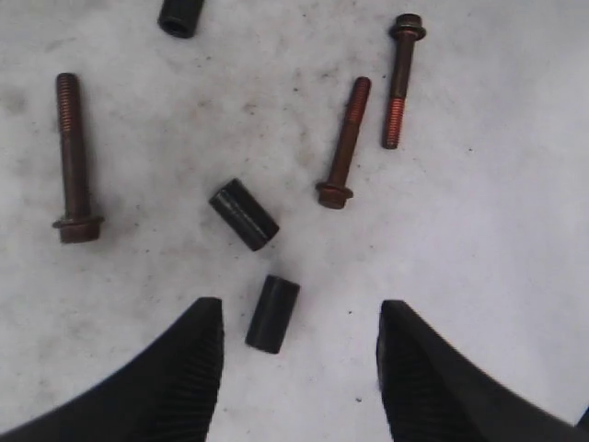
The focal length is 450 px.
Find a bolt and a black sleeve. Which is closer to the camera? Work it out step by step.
Bolt: pixel (342, 142), depth ≈ 23.9 cm
Black sleeve: pixel (273, 314), depth ≈ 21.4 cm
Compare the depths: 21.4 < 23.9
Answer: black sleeve
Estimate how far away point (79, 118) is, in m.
0.203
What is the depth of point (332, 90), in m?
0.249
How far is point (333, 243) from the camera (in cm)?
24.2
